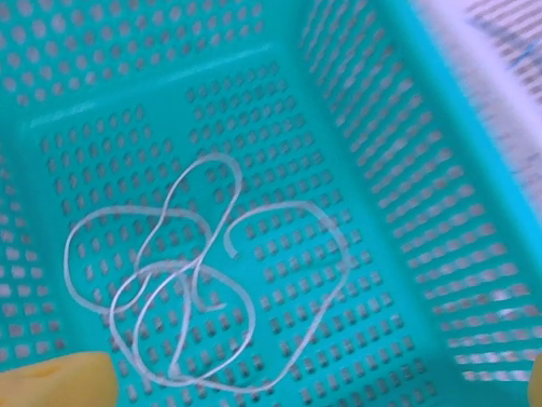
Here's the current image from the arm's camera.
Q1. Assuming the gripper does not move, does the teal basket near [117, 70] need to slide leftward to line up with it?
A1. no

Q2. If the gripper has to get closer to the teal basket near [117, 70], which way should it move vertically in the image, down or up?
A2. up

